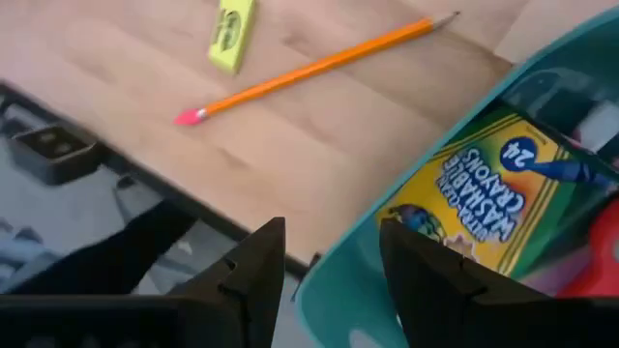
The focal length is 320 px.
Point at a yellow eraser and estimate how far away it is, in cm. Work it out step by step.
Location: (233, 34)
Opposite edges: (215, 30), (247, 38)
Size in pixels = sqrt((247 - 215)^2 + (38 - 30)^2) = 33 px
Physical size: about 2.2 cm
Distance from the camera = focal length * physical size / size in pixels = 320 * 2.2 / 33 = 21.3 cm
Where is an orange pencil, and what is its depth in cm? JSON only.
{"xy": [314, 68], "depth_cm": 19.5}
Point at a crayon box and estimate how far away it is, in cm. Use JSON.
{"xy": [479, 197], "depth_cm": 14.5}
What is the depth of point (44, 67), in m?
0.275
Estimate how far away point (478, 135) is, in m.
0.152
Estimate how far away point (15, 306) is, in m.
0.035
